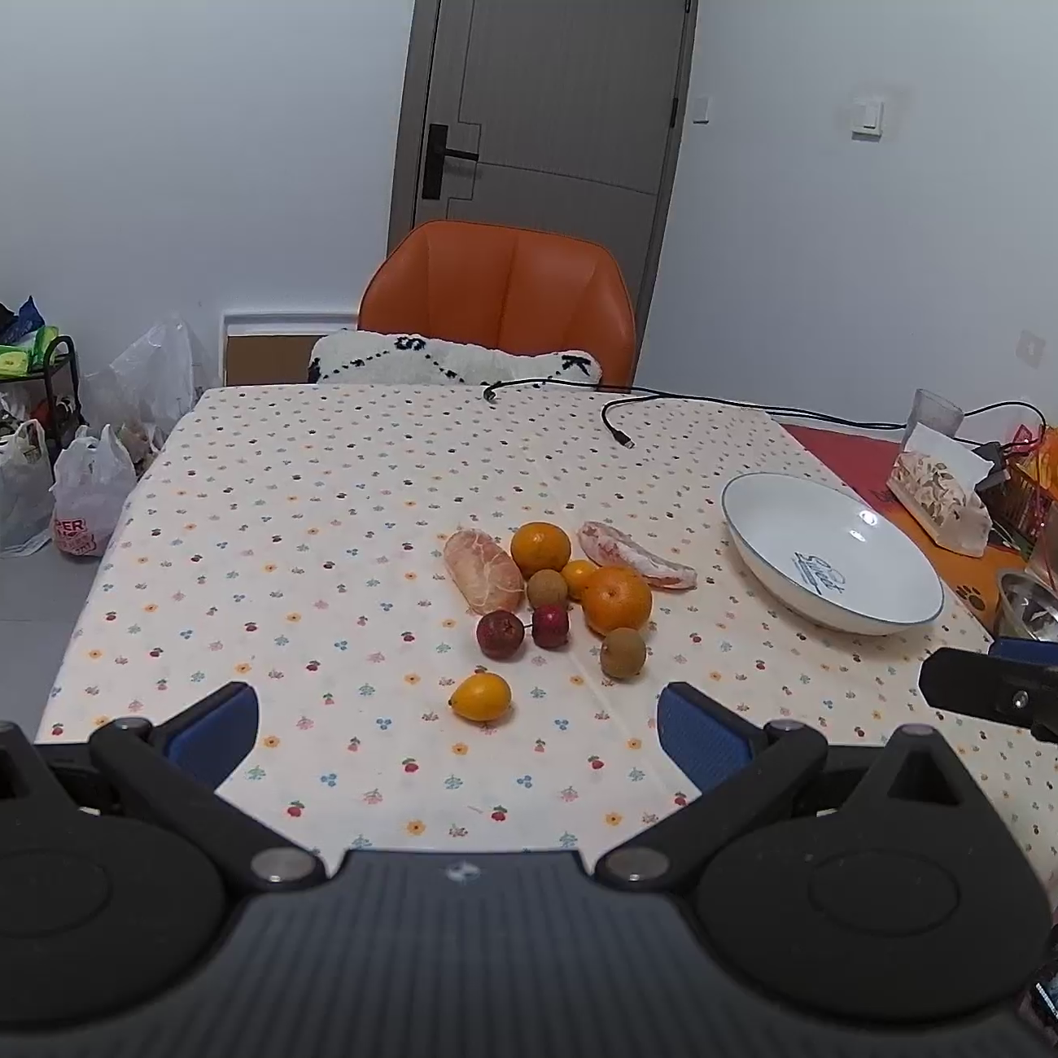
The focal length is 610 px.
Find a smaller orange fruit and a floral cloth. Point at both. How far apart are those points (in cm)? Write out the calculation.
Smaller orange fruit: at (541, 545), depth ≈ 37.0 cm
Floral cloth: at (274, 556), depth ≈ 37.8 cm
Gap across the image ≈ 16.9 cm
Depth gap = 37.8 - 37.0 = 0.8 cm
Distance = √(gap across the image² + depth gap²) = √(16.9² + 0.8²) = 16.9 cm
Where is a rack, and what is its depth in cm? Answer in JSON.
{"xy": [62, 347], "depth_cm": 148.8}
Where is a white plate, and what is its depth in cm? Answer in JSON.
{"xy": [831, 556], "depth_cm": 44.6}
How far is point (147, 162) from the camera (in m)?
1.304
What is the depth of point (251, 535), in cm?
39.5
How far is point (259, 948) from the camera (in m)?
0.045
